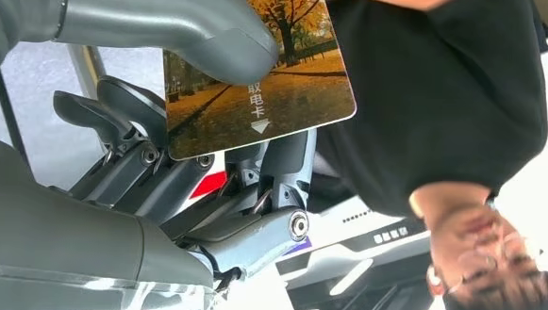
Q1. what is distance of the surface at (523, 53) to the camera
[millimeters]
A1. 611 millimeters

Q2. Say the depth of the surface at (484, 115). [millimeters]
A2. 637 millimeters

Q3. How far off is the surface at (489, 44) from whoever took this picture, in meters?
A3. 0.616 meters

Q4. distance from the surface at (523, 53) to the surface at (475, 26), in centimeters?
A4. 8.1 centimeters

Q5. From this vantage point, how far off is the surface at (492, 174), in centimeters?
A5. 65.3 centimeters

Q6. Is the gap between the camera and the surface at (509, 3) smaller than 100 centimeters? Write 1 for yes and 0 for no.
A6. 1

